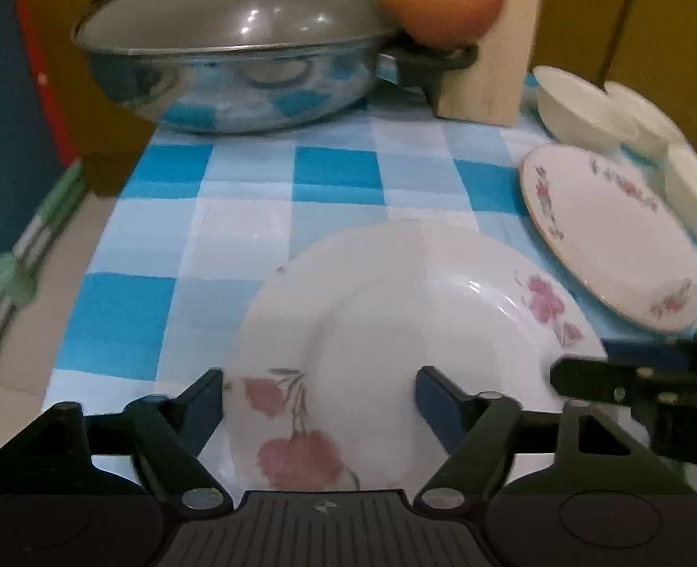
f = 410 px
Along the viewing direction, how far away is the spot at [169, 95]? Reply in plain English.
It's roughly 8.3 in from the lens.
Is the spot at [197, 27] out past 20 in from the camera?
No
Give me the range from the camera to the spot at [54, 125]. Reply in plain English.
Roughly 19.4 in from the viewpoint.
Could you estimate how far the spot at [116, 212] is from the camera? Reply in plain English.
Its depth is about 8.3 in.
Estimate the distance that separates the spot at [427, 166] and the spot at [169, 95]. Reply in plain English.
Close to 6.7 in.
